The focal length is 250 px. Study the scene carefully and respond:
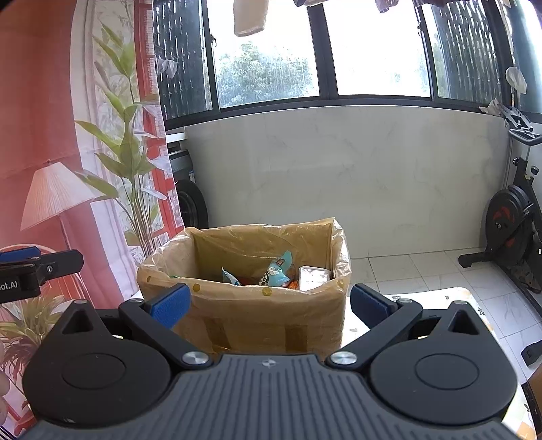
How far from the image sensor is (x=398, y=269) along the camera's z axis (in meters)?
1.425

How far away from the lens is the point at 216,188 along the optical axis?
1.574 m

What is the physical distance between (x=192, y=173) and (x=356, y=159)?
3.284 ft

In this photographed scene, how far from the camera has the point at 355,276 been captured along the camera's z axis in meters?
1.452

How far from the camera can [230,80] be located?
4.790 ft

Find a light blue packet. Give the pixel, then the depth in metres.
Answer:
(276, 272), 0.399 metres

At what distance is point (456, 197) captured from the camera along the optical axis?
1322 mm

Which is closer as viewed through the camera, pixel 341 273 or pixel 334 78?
pixel 341 273

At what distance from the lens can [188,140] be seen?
149.0 cm

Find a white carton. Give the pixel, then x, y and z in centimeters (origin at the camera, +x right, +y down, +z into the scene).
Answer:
(312,277), at (6.5, 8.1, 37.4)

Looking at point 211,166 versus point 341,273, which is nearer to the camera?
point 341,273

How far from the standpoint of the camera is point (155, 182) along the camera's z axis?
0.798m

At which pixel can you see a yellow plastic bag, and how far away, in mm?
(244,314), 294 mm

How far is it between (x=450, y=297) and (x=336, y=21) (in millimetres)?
1639

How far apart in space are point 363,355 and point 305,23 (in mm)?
1779

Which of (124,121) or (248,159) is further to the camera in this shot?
(248,159)

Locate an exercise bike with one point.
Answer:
[511,230]

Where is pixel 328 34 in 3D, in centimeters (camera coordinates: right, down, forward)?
(37.5, -120.3, 123.6)

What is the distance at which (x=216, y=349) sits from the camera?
0.334 meters

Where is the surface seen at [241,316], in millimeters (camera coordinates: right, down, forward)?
(-34, 114, 296)

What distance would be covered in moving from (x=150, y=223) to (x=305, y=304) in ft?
2.228
